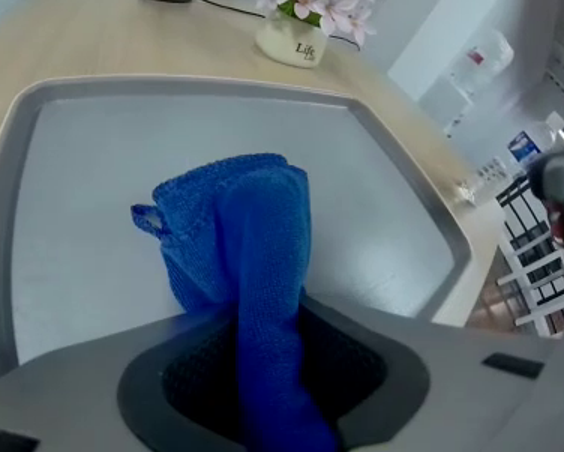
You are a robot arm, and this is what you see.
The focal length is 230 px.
A string stretched from pixel x=332, y=280 to pixel x=81, y=78 would measure 9.5 inches.
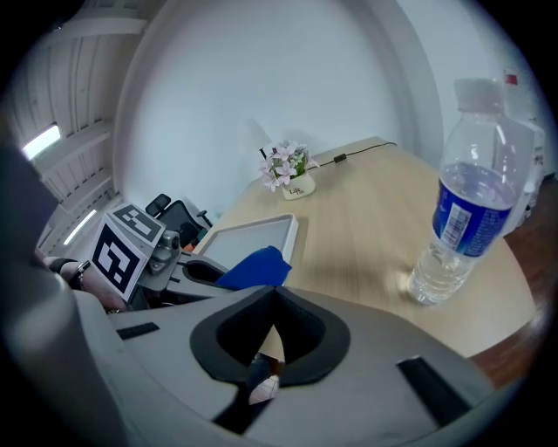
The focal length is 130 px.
A string stretched from pixel x=333, y=196 to pixel x=245, y=186 would measure 37.6 inches.
